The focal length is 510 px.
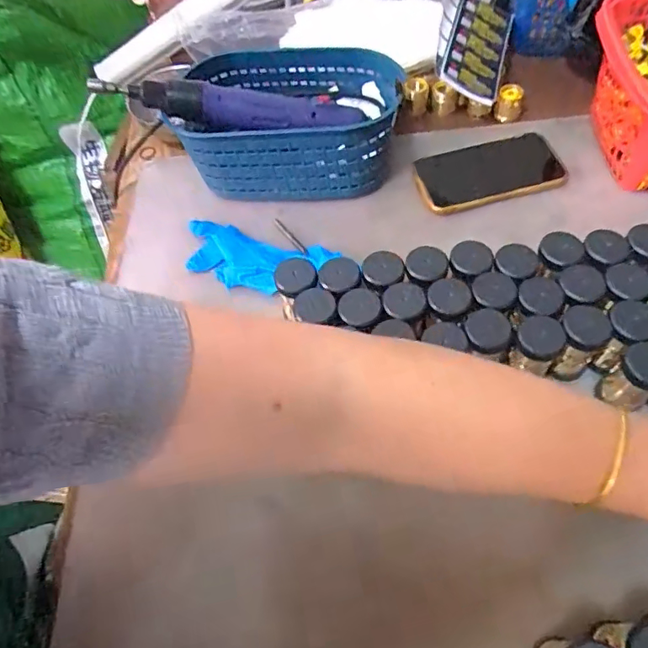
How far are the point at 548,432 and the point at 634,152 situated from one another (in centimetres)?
36.9

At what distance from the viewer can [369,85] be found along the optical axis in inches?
21.53

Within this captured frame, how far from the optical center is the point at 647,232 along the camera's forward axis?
39.7 centimetres

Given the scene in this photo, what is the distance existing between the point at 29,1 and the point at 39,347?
680mm

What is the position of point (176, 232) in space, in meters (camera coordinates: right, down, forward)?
(-0.167, -0.105, 0.591)

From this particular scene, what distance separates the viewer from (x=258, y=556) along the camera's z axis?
0.39 meters

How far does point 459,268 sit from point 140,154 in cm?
42.4

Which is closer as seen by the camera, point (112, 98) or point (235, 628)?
point (235, 628)

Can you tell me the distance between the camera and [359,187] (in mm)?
524

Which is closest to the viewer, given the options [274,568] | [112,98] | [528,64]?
[274,568]

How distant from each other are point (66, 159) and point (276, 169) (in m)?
0.44

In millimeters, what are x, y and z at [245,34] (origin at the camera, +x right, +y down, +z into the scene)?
(-80, -299, 527)

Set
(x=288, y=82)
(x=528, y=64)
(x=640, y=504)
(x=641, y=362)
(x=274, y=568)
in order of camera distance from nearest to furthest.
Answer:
(x=640, y=504) → (x=641, y=362) → (x=274, y=568) → (x=288, y=82) → (x=528, y=64)

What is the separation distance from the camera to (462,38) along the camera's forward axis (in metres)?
0.56

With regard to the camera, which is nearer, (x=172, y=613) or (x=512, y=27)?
(x=172, y=613)

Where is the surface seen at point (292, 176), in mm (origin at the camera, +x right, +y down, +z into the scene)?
(-31, -149, 512)

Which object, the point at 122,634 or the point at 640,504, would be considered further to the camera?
the point at 122,634

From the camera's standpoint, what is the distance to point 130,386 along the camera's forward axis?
0.627 ft

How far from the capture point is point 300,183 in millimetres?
519

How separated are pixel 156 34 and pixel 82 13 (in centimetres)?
17.7

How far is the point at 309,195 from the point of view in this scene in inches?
20.87

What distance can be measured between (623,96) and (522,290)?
246 mm

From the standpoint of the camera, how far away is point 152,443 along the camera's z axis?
197mm
